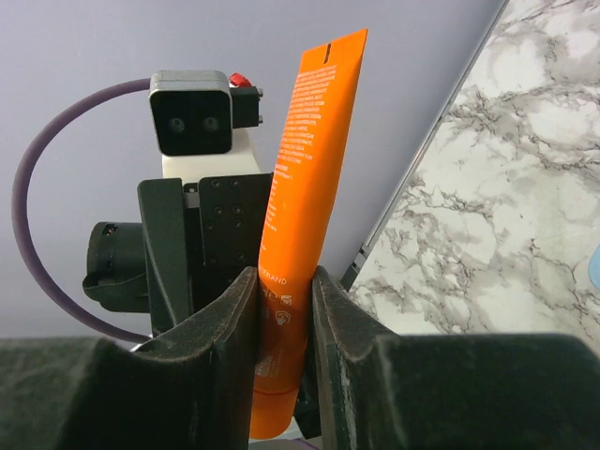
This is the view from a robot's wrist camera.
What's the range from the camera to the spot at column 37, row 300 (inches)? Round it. approx. 25 in
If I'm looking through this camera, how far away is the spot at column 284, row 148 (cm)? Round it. approx. 13 cm
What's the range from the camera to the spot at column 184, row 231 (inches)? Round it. approx. 7 in
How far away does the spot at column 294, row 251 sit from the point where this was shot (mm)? approx. 125 mm
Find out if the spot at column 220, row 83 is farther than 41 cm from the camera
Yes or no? no
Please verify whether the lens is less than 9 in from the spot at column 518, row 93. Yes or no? no
